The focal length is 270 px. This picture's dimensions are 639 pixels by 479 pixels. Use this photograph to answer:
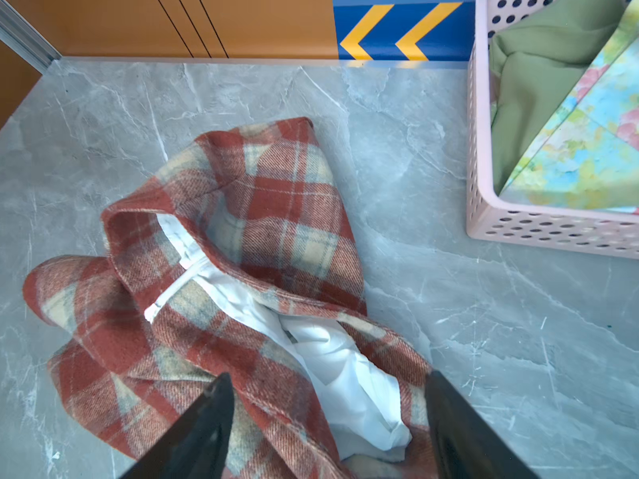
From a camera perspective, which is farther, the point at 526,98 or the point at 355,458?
the point at 526,98

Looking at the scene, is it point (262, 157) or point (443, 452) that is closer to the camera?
point (443, 452)

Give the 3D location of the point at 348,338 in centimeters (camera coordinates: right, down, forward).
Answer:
(2.3, 7.5, 21.8)

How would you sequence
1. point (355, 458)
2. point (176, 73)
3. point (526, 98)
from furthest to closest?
point (176, 73)
point (526, 98)
point (355, 458)

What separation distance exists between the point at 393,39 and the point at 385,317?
0.363 meters

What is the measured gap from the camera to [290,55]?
1.450 ft

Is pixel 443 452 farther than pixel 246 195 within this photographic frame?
No

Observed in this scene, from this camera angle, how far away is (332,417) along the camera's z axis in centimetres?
19.2

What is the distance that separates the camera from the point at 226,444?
0.089m

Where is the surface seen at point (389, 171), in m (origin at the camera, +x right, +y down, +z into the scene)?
(0.083, -0.075, 0.314)

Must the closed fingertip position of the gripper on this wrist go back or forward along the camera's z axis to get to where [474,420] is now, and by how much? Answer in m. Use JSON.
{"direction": "back", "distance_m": 0.027}

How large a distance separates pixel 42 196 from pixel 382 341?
1.675 feet

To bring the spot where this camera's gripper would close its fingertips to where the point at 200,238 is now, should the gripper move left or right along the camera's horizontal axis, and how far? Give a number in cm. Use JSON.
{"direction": "left", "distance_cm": 9.4}

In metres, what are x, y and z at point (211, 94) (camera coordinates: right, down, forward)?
(-0.167, -0.210, 0.418)

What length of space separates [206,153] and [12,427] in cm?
33.6

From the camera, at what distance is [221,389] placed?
88mm

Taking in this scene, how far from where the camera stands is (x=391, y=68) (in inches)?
14.61

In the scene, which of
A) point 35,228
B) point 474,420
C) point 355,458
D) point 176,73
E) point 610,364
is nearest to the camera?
point 474,420

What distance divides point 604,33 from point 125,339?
0.499m

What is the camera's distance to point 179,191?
21.7 centimetres

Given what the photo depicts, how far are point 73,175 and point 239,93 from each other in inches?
10.66

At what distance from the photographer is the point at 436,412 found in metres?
0.084

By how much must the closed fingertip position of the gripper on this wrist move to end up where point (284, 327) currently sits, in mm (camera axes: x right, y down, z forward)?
(-30, 20, 128)

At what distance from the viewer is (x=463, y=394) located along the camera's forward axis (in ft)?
0.745

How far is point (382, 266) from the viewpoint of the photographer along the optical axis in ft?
0.910

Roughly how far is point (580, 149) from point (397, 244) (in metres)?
0.180

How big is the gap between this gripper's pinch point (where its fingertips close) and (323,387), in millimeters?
113
